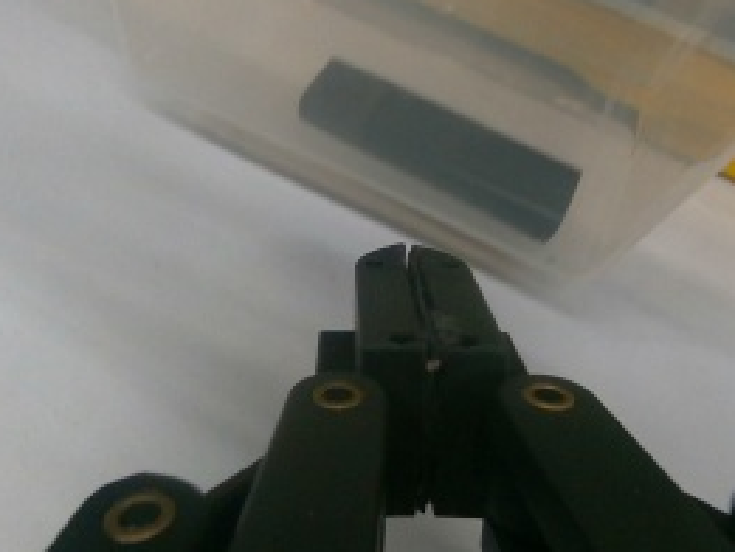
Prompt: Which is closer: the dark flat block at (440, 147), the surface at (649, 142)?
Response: surface at (649, 142)

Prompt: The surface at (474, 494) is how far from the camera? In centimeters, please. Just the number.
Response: 8.1

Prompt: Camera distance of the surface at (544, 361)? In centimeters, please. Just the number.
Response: 14.7

